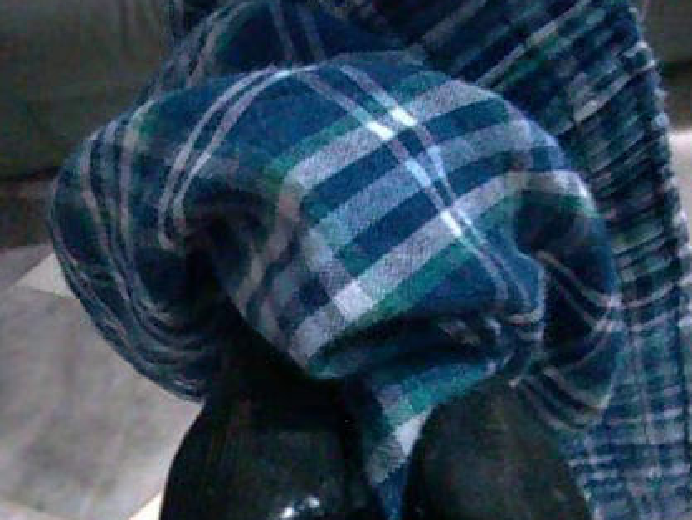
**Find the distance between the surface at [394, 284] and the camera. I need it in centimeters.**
6.2 centimeters

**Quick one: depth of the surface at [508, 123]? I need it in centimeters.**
7.8 centimeters

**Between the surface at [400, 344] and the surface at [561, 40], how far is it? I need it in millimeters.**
51 millimeters

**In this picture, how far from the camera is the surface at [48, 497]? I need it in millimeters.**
830 millimeters

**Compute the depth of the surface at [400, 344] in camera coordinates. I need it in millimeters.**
65 millimeters

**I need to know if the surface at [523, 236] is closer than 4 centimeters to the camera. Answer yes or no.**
no

